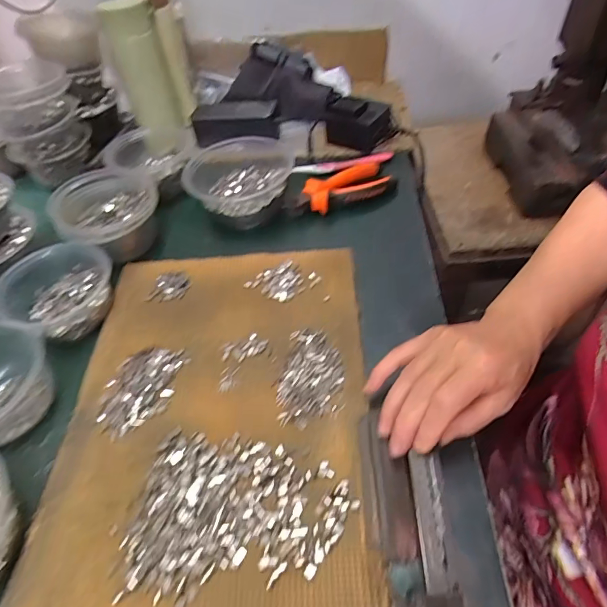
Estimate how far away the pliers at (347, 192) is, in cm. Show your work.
Edges: (286, 211), (392, 176)
Real size parallel to the image plane ~ 14.9 cm
Size in pixels = sqrt((392 - 286)**2 + (211 - 176)**2) = 112 px
Focal length ~ 430 px
Depth = focal length * real size / size in pixels = 430 * 14.9 / 112 = 57.2 cm
